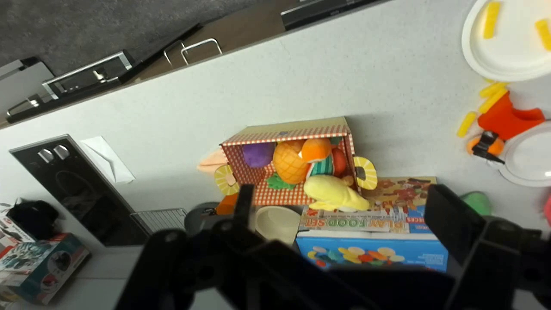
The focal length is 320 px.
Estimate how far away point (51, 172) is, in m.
1.063
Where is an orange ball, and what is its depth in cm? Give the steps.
Position in the image: (316, 149)
Opposite edges: (300, 151), (331, 149)
Size in pixels = sqrt((331 - 300)**2 + (151 - 149)**2) = 31 px
Real size ~ 5.9 cm
Depth = focal length * real size / size in pixels = 320 * 5.9 / 31 = 60.9 cm
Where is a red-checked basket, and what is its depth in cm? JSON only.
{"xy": [284, 131], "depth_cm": 65.2}
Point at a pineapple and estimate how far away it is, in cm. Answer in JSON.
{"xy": [289, 161], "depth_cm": 63.4}
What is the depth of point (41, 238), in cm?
127.5
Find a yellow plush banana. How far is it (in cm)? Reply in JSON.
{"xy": [333, 193], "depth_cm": 60.4}
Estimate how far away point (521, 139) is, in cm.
57.8
